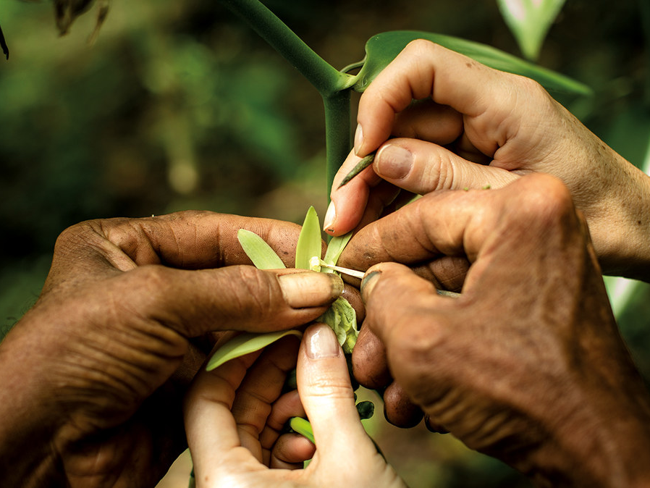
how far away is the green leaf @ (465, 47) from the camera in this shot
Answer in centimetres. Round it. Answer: 31
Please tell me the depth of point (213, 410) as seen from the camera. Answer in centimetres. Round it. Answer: 24
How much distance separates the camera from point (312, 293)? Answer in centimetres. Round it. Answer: 24
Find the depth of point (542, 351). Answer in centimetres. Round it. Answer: 19
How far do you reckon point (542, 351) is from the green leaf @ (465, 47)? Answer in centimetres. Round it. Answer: 17
